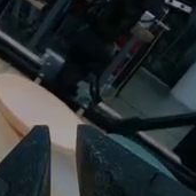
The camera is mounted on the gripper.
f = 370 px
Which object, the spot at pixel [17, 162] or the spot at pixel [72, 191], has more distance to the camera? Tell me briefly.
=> the spot at pixel [72, 191]
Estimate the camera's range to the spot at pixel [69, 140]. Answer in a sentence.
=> It's roughly 58.1 cm from the lens.
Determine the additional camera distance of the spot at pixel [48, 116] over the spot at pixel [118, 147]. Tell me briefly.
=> Something like 50.7 cm.
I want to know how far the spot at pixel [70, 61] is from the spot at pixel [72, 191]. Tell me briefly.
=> About 33.4 cm apart.
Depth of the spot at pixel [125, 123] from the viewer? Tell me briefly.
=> Looks like 80.0 cm.
